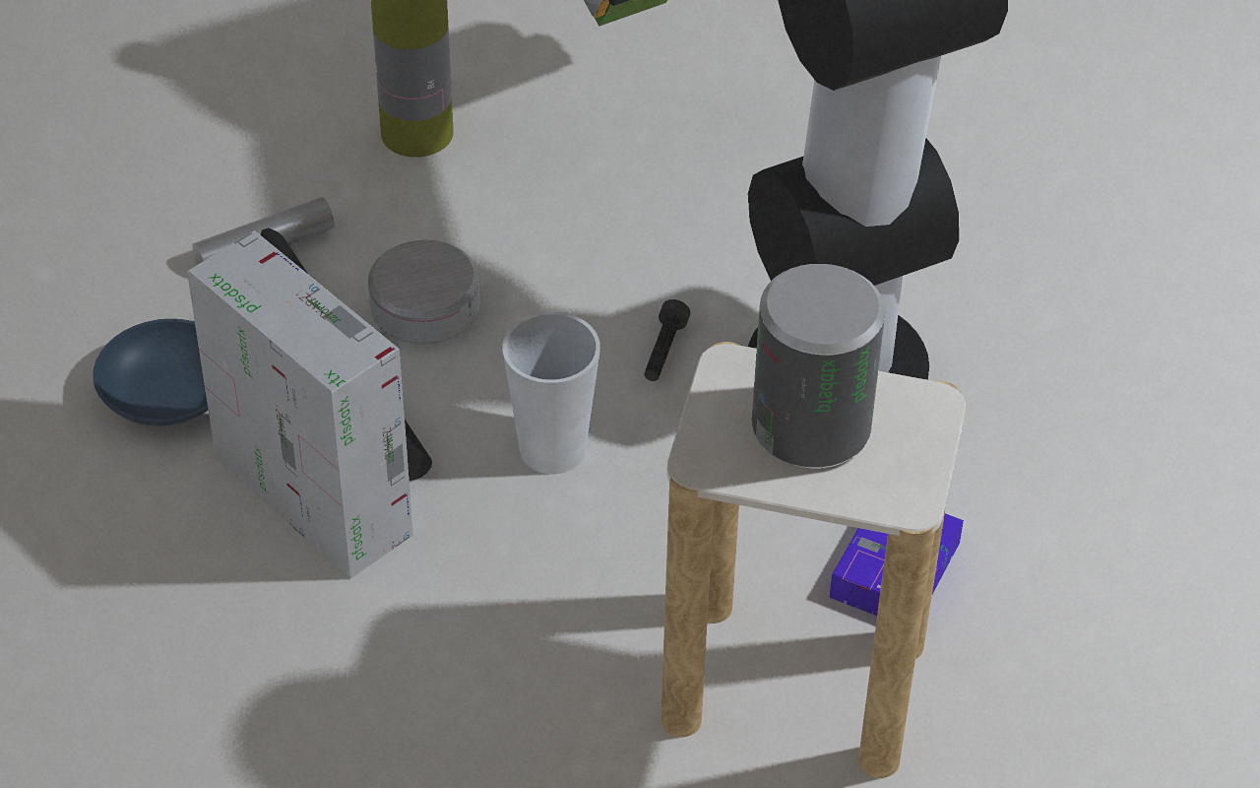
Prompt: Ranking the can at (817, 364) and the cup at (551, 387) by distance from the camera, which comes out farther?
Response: The cup

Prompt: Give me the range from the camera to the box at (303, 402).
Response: Around 181 centimetres

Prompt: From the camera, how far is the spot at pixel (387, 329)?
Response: Around 207 centimetres

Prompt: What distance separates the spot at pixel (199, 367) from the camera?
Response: Around 205 centimetres

